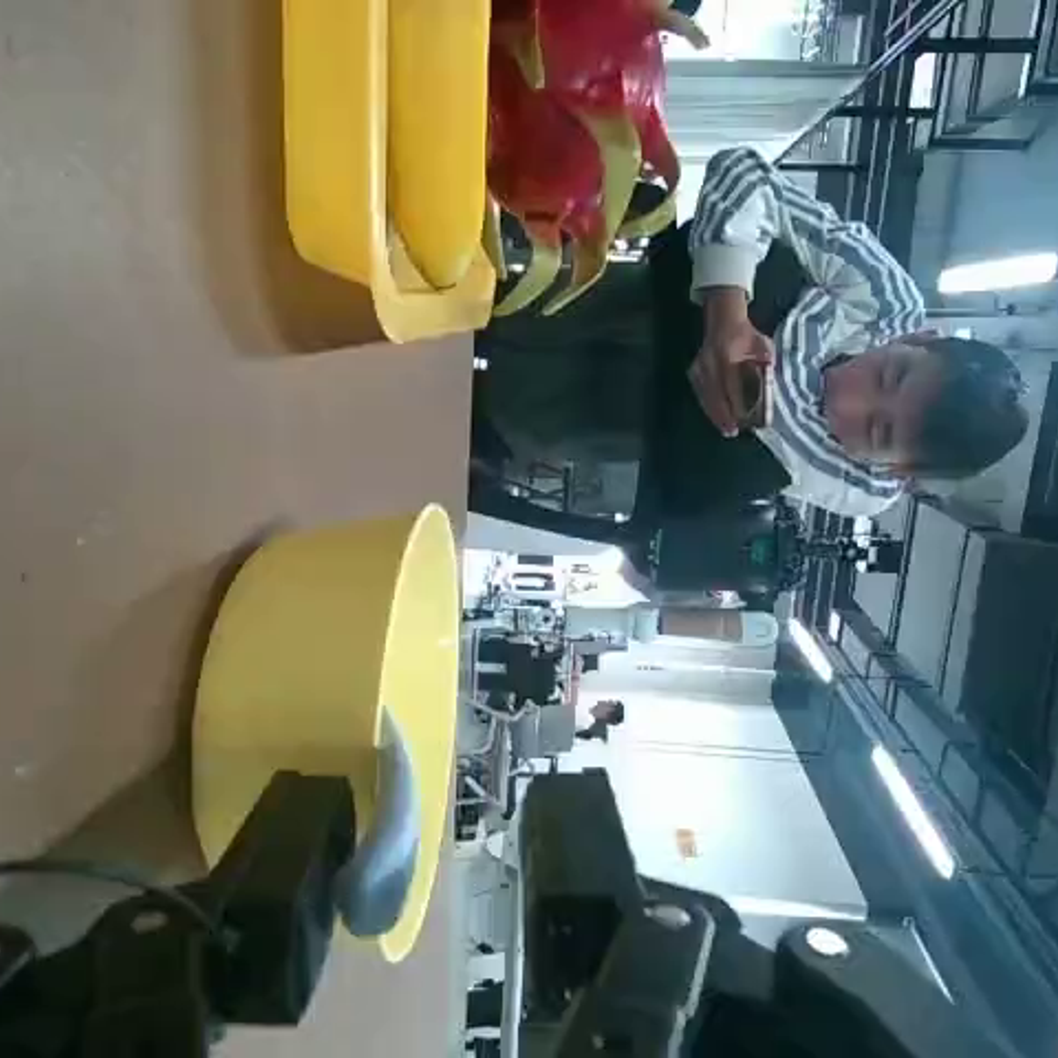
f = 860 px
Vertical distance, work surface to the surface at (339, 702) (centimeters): 4
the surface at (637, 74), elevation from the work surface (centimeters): 10
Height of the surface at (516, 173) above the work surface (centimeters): 5
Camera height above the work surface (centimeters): 9
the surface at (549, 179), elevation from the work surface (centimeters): 7
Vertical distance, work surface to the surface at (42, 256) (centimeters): 0
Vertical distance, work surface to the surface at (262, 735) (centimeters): 2
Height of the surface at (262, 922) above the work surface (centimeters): 5
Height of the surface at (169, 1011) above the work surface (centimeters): 5
